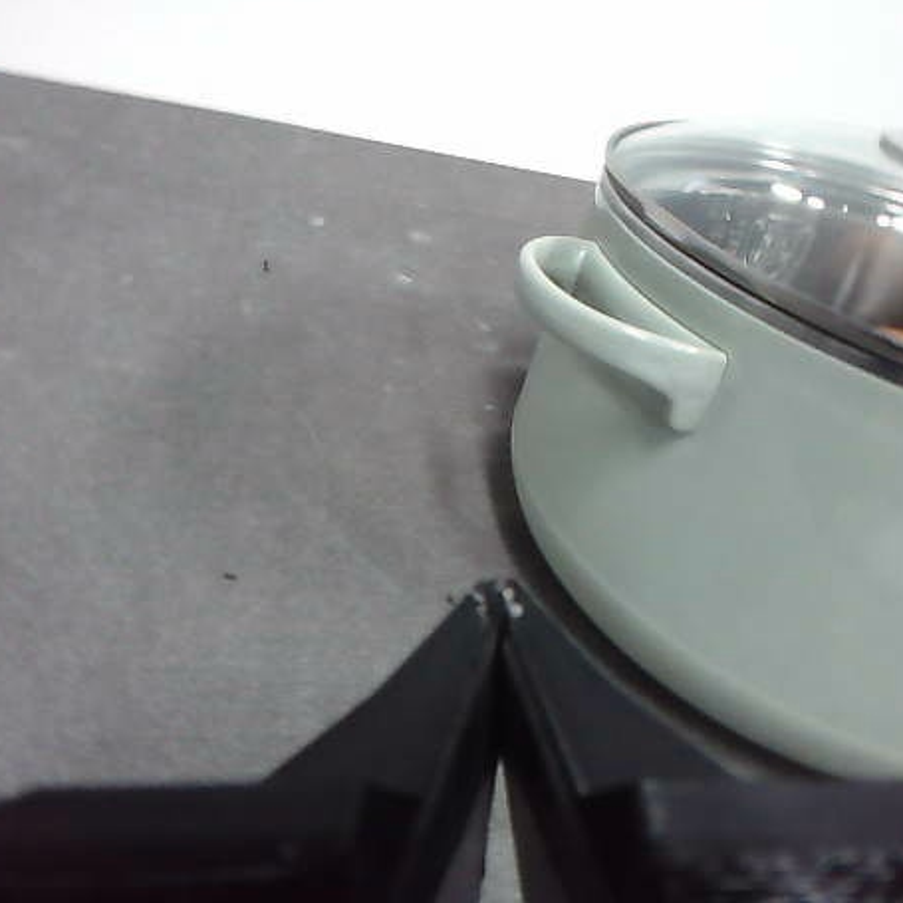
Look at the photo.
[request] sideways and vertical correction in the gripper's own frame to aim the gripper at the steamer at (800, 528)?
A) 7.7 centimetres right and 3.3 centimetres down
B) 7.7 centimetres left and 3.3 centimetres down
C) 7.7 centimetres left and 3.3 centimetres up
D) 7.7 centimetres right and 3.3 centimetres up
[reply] A
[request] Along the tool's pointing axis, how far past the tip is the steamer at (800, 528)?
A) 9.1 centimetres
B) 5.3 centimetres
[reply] A
